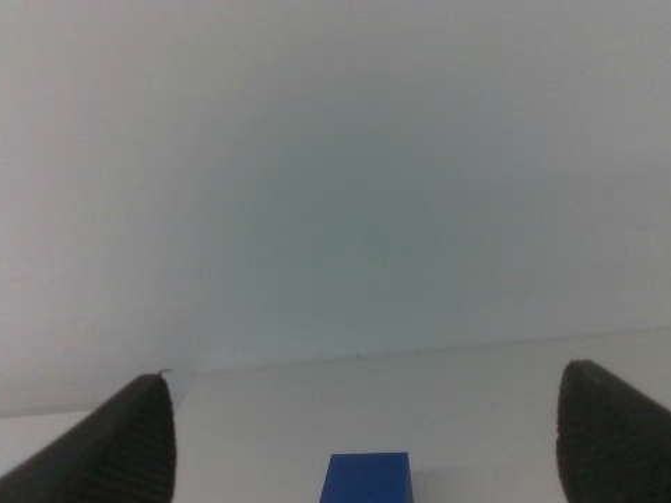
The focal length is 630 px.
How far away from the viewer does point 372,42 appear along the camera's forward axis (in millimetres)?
561

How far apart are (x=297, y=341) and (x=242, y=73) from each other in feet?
0.892

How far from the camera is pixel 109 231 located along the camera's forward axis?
0.628 meters

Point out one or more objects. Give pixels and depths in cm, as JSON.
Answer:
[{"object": "blue cube", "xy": [368, 479], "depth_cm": 38.2}]

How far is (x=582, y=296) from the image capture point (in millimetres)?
630

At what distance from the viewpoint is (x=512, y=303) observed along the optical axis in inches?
25.00

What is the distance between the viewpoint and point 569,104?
22.52 inches

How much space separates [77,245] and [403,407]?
354 millimetres

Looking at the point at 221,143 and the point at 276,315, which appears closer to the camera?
the point at 221,143

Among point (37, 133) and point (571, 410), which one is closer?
point (571, 410)

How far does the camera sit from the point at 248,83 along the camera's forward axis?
22.70 inches

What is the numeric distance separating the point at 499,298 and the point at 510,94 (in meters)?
0.199

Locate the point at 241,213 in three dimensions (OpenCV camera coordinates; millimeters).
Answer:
(-92, -37, 616)

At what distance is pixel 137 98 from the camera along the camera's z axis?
0.585 meters

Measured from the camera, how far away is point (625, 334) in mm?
633

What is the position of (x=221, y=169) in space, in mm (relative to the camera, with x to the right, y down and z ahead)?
(-108, -78, 603)

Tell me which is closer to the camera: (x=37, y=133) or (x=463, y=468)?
(x=463, y=468)

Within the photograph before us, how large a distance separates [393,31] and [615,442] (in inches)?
20.17
